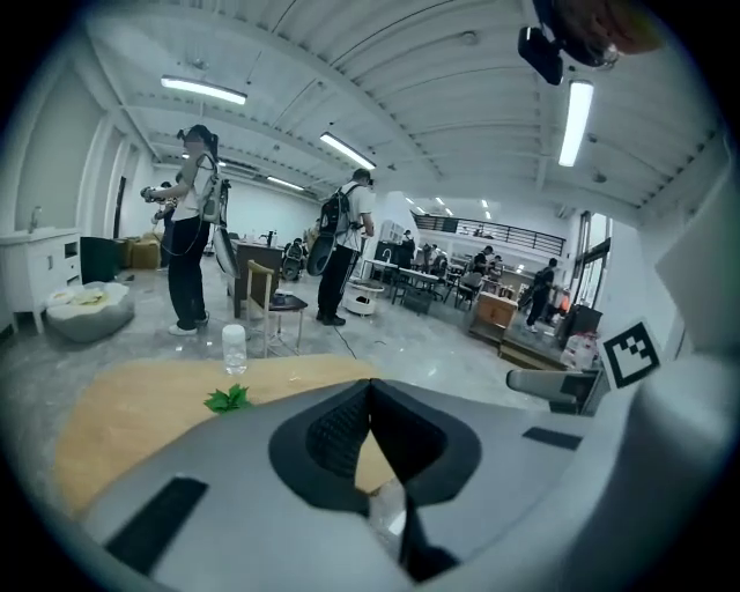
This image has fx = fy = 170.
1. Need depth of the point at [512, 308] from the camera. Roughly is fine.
215 centimetres
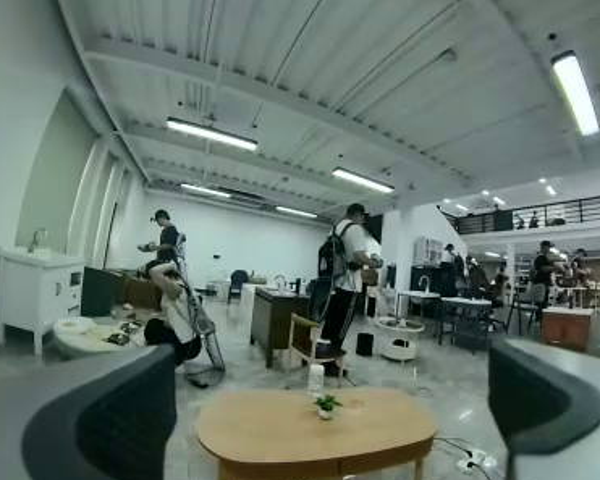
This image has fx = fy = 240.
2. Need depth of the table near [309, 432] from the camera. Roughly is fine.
79 centimetres
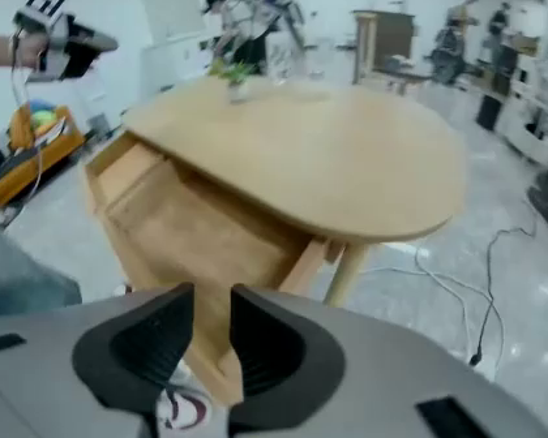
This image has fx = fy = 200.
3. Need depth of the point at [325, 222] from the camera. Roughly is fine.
20 centimetres
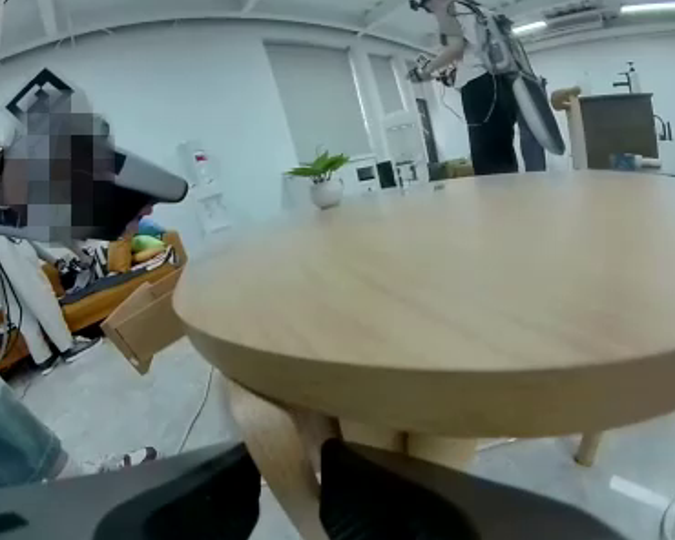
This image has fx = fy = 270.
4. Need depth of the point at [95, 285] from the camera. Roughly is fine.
151 centimetres
